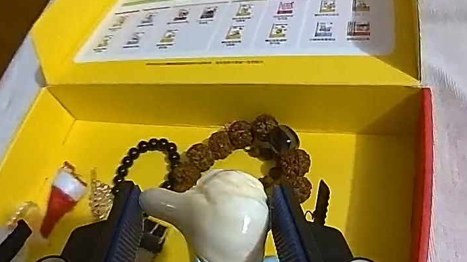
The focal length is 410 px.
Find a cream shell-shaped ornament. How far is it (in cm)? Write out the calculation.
Location: (221, 216)
Edge pixels: (188, 243), (249, 174)
Span in the image = sqrt((249 - 188)**2 + (243 - 174)**2) = 92 px
Real span ~ 2.8 cm
Depth = focal length * real span / span in the image = 410 * 2.8 / 92 = 12.5 cm
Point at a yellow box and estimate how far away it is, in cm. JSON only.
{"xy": [360, 110], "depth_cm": 26.2}
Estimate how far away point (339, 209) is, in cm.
25.0
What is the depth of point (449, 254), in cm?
20.4
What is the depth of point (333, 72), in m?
0.260
